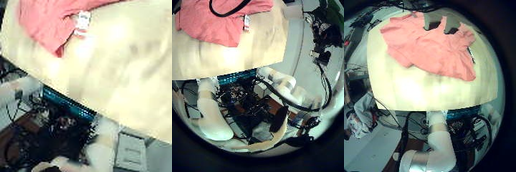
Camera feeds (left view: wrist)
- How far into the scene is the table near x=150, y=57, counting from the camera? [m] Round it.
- approx. 0.24 m
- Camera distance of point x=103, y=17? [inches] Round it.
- approx. 10 in
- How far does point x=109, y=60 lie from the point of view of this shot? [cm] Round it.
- approx. 29 cm
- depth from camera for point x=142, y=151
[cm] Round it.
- approx. 89 cm
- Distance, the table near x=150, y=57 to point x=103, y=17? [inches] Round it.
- approx. 7 in
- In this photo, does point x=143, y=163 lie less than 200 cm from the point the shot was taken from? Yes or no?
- yes
